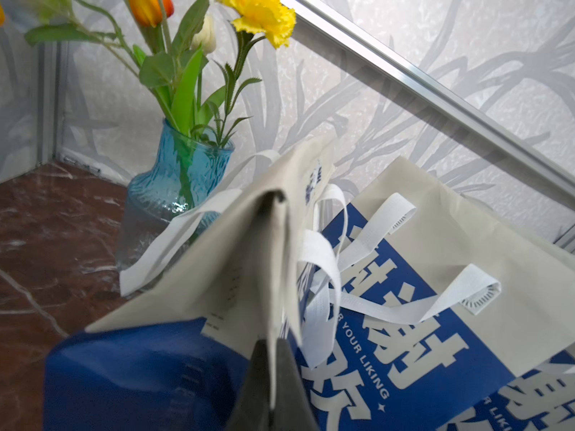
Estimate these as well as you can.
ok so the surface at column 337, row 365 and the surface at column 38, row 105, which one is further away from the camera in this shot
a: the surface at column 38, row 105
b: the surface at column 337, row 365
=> a
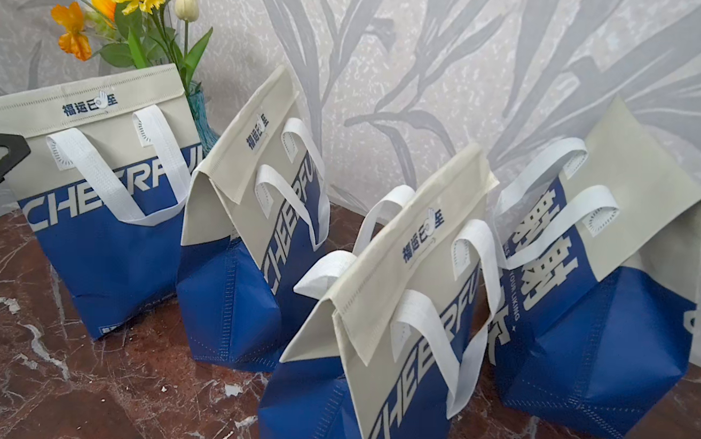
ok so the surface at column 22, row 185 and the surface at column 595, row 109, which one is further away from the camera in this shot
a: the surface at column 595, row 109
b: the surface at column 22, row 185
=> a
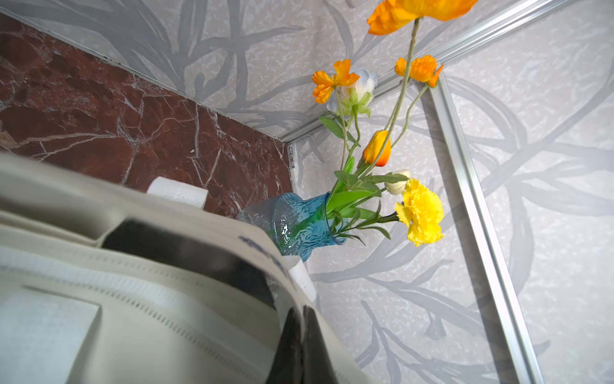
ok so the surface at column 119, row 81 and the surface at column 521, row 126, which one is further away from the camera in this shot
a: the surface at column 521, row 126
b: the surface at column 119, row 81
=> a
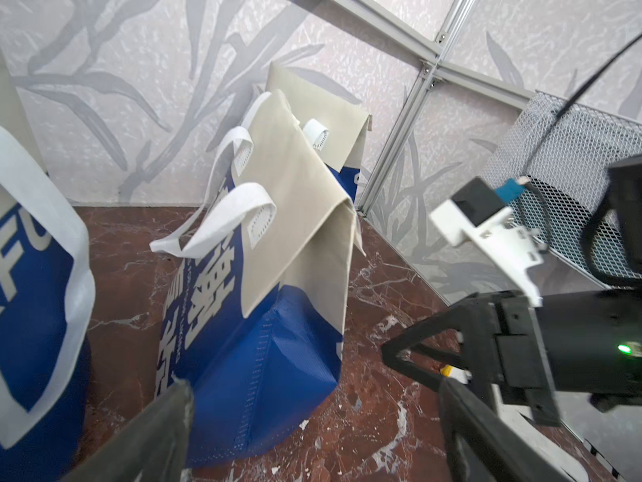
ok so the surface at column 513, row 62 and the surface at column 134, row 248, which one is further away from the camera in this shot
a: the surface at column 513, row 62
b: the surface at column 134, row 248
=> a
